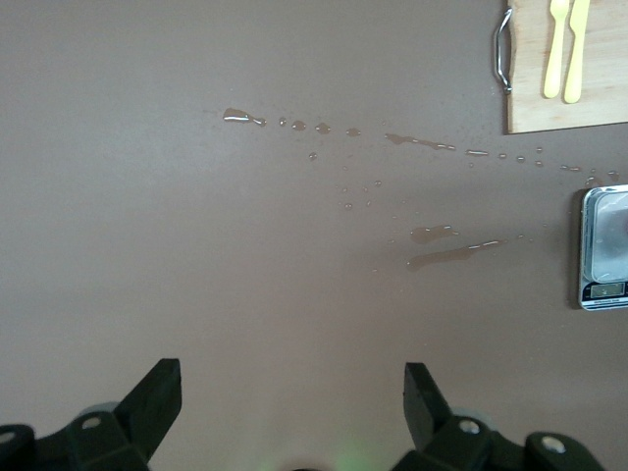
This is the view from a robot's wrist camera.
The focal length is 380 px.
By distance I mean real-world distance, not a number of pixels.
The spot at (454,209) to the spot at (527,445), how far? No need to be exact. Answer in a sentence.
It's about 21 inches.
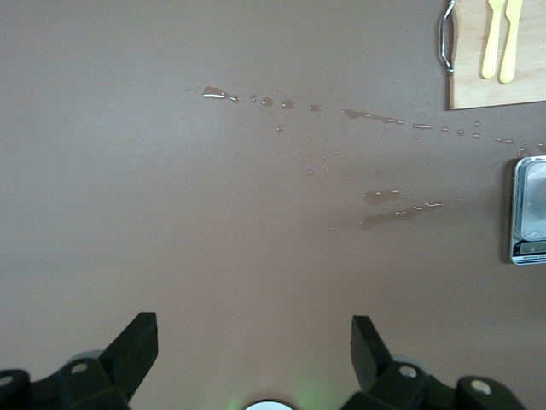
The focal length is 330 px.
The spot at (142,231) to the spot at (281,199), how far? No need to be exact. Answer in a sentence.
It's about 11 inches.
